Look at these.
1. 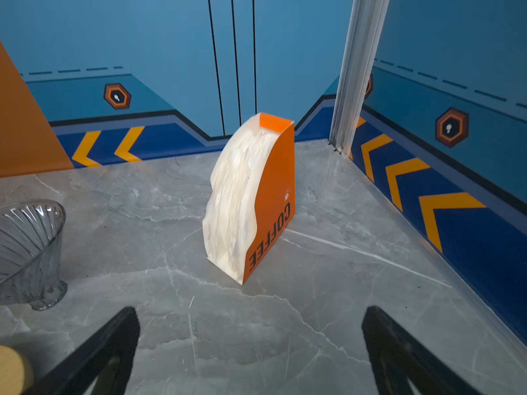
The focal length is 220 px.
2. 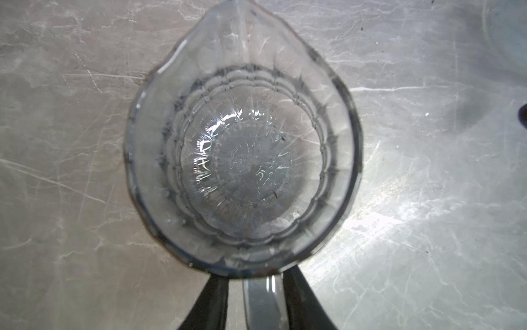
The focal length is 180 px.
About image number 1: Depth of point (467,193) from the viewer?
approximately 0.289 m
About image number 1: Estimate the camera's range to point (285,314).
approximately 0.227 m
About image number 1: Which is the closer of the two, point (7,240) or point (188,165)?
point (7,240)
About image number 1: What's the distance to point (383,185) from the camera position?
approximately 0.436 m
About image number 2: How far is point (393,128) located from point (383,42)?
approximately 0.070 m
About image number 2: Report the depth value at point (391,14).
approximately 0.160 m
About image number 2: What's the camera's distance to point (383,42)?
approximately 0.159 m
